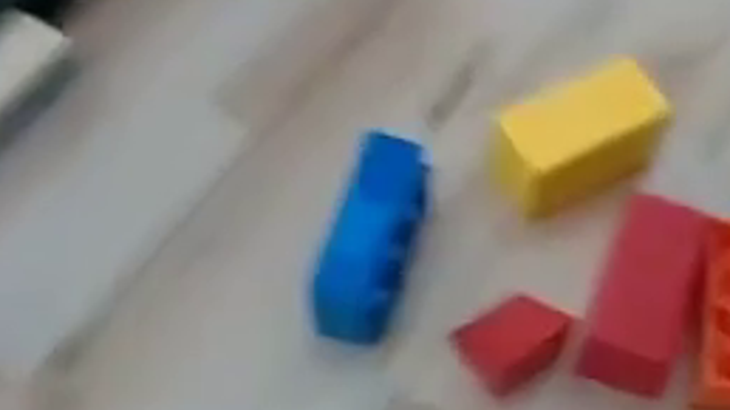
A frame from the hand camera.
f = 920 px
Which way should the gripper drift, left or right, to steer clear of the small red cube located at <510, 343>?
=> Left.
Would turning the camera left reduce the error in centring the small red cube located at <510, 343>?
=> No.
